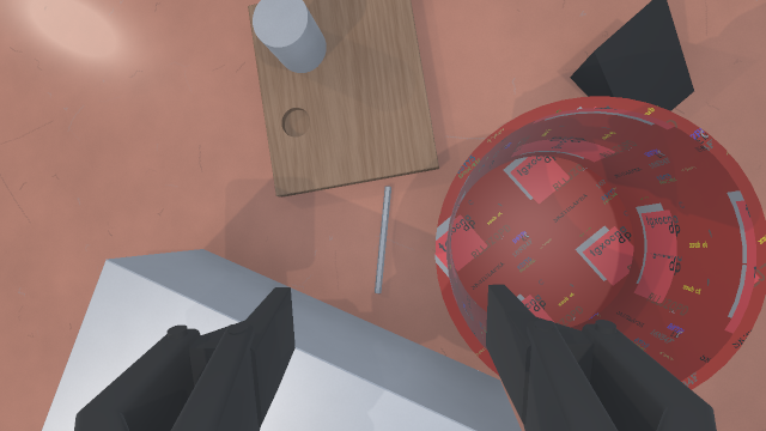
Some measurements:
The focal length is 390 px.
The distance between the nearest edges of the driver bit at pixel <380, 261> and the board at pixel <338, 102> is 0.5cm.
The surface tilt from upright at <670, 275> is 4 deg.
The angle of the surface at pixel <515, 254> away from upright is 90 deg.
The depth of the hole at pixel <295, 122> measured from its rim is 0.5cm.
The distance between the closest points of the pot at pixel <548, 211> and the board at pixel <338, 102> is 1.8cm.
